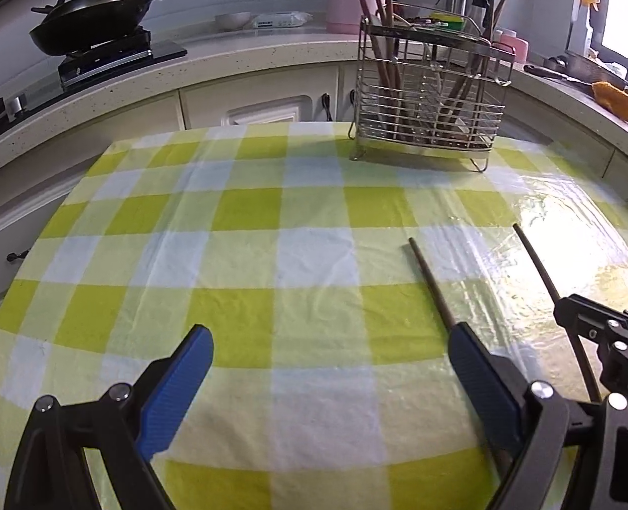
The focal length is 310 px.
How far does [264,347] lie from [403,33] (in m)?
0.265

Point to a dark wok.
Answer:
(87, 16)

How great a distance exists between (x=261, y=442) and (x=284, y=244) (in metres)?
0.141

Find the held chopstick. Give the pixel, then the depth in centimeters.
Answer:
(536, 262), 21.4 centimeters

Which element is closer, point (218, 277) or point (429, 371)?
point (429, 371)

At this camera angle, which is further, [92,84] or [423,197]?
[92,84]

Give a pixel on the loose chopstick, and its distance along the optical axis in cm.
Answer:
[431,281], 20.4 cm

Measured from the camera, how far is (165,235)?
0.238 meters

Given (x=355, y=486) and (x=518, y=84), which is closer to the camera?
(x=355, y=486)

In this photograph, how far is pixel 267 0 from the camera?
0.765 m

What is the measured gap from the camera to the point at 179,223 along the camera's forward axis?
24.7 cm

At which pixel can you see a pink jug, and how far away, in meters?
[339, 3], 0.491 meters

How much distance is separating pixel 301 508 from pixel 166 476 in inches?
2.77

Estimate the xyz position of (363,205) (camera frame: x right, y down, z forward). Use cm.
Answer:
(4.3, -4.3, 26.2)

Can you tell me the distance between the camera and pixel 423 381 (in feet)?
0.507

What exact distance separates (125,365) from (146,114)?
1.277 ft

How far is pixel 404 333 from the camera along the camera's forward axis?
0.177 meters

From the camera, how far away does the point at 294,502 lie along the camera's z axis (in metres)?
0.112

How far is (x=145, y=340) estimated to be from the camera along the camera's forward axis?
17.1cm

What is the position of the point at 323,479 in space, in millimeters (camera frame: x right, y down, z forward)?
(3, 109, 120)

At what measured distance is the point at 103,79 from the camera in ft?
1.145
